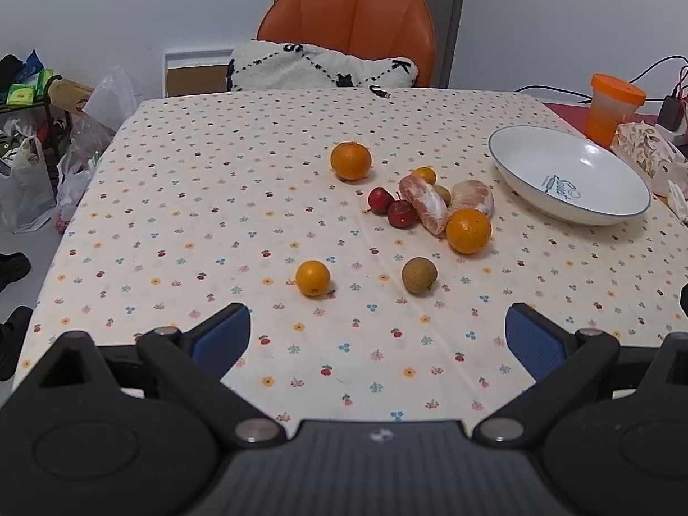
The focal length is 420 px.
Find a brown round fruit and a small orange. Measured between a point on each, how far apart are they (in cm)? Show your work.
Brown round fruit: pixel (419, 275), depth ~ 30.2 cm
Small orange: pixel (313, 278), depth ~ 28.8 cm
Difference in the image plane ~ 7.6 cm
Depth difference = 30.2 - 28.8 = 1.4 cm
Distance = sqrt(difference in the image plane**2 + depth difference**2) = sqrt(7.6**2 + 1.4**2) = 7.7 cm
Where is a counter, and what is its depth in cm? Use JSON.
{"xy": [205, 182], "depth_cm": 40.0}
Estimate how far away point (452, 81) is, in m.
2.021
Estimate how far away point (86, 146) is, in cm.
143.8
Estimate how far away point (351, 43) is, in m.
1.084
